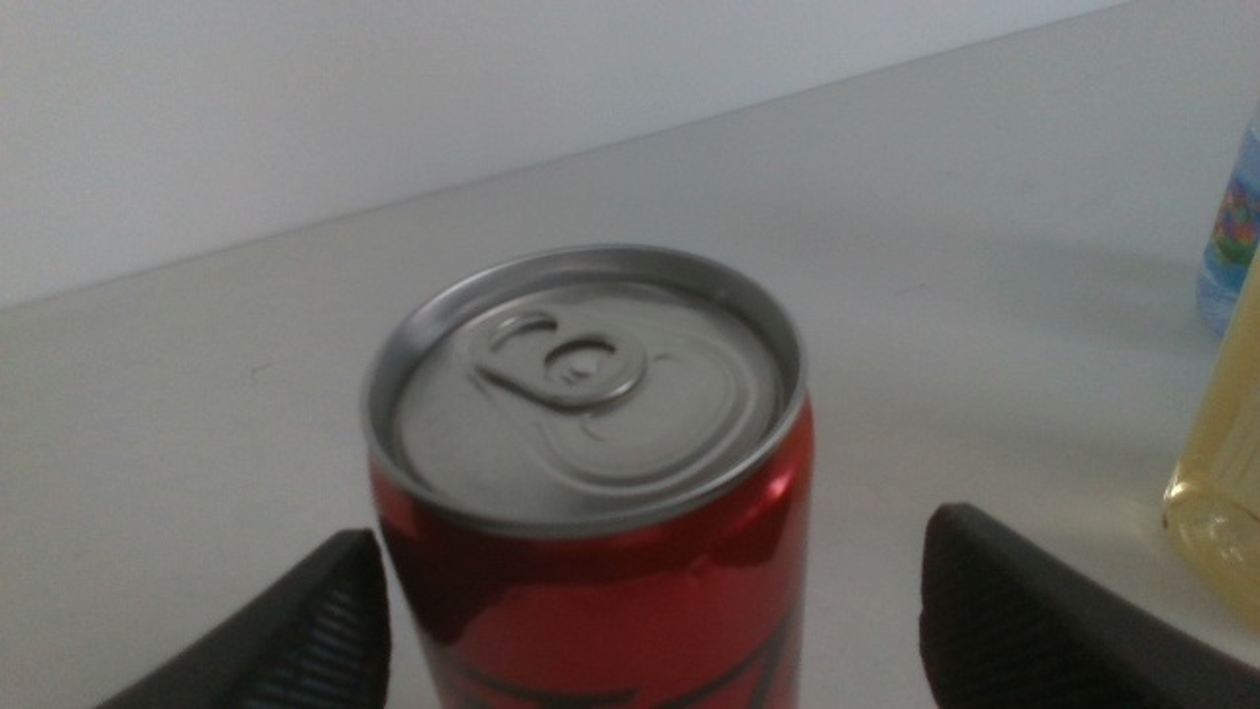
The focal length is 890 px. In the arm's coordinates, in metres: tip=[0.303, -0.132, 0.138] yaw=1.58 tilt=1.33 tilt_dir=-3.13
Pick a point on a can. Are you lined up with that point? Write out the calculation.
Can: at (589, 491)
Where the gripper would land if lowered straight down: (659, 585)
Offset right in the image ≈ -0.008 m
Offset up in the image ≈ -0.009 m (measured parallel to the ground, though from here the point appears above the landing spot)
Image right, in the arm's axes = (cos(yaw), sin(yaw)) = (cos(1.58), sin(1.58)) = (-0.009, 1.000)
Image up, in the arm's axes = (-sin(yaw), cos(yaw)) = (-1.000, -0.009)
Move = offset right * image right + offset up * image up = -0.008 * (-0.009, 1.000) + (-0.009) * (-1.000, -0.009) = (0.009, -0.008) m
Target = tip + move = (0.303, -0.132) + (0.009, -0.008) = (0.312, -0.140) m
Distance to move = sqrt(0.009^2 + (-0.008)^2) = 0.012 m
Lined up (within 0.02 m)? 0.012 < 0.02, so yes
